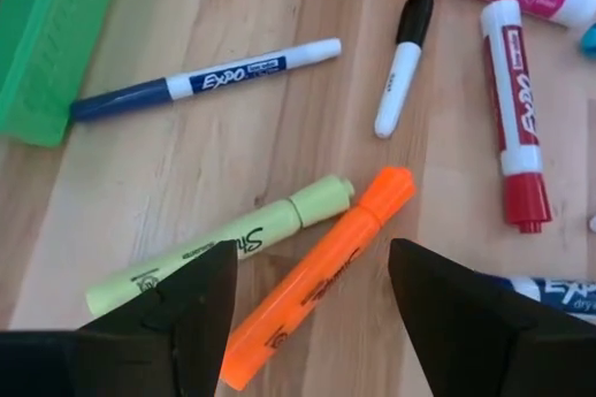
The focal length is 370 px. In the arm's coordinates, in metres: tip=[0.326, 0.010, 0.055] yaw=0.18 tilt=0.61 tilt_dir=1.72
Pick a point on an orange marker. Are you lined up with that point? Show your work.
Orange marker: at (327, 268)
Spot straight below the gripper: (305, 269)
Offset right in the image ≈ 0.009 m
Offset up in the image ≈ 0.000 m
Image right, in the arm's axes = (cos(yaw), sin(yaw)) = (cos(0.18), sin(0.18)) = (0.984, 0.179)
Image up, in the arm's axes = (-sin(yaw), cos(yaw)) = (-0.179, 0.984)
Move = offset right × image right + offset up × image up = 0.009 × (0.984, 0.179) + 0.000 × (-0.179, 0.984) = (0.009, 0.002) m
New position = tip + move = (0.326, 0.010) + (0.009, 0.002) = (0.335, 0.012) m
Length of the move = √(0.009² + 0.002²) = 0.009 m
Lined up (within 0.02 m)? 0.009 < 0.02, so yes
